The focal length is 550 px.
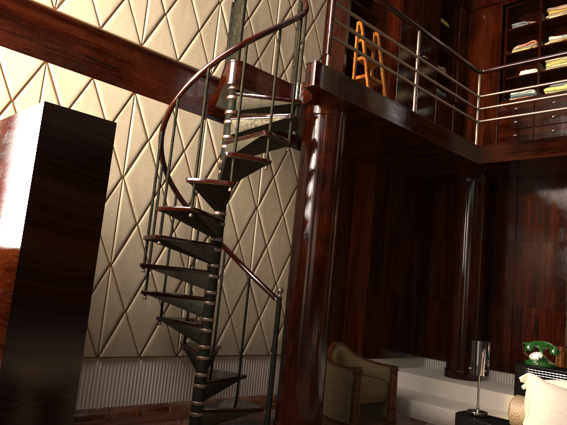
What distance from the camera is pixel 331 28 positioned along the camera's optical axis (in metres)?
3.63

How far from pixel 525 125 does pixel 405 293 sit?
2.05 meters

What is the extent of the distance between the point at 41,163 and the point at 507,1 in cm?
545

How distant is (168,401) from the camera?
3.87 m

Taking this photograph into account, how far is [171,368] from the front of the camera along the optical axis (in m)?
3.90

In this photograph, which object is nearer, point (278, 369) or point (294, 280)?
point (294, 280)

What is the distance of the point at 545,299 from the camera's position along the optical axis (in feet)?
16.3

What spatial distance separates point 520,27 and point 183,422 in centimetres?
507

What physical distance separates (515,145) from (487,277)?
1.37m

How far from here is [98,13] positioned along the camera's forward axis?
3.56 m

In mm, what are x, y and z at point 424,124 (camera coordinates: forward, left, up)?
(4340, -1103, 690)

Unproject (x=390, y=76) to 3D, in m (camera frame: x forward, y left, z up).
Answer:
(5.23, -1.01, 1.29)

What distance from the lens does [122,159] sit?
3.65 m

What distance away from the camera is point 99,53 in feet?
12.0

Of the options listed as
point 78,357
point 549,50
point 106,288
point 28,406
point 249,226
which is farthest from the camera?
point 549,50

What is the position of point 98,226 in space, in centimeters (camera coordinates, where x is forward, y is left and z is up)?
(223, 75, -6)

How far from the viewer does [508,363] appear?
511 cm

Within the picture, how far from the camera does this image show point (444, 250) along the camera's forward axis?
18.9 ft

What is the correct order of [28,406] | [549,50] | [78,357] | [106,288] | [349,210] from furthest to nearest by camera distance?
[549,50]
[349,210]
[106,288]
[78,357]
[28,406]

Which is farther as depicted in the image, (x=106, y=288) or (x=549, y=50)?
(x=549, y=50)

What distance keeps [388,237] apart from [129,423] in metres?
2.93

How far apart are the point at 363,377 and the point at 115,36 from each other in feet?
10.2

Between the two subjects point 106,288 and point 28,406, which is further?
point 106,288
